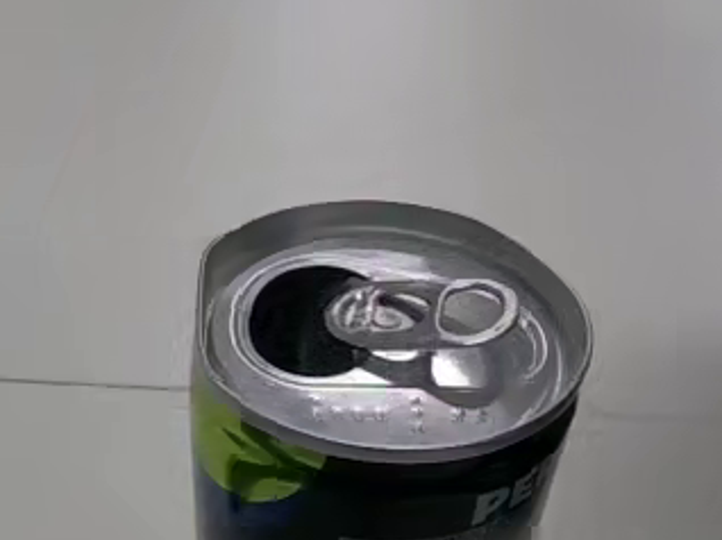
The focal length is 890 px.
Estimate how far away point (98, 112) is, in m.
0.381
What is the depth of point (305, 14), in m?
0.481
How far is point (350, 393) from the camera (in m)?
0.105
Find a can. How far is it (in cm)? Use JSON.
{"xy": [378, 443], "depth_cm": 9.9}
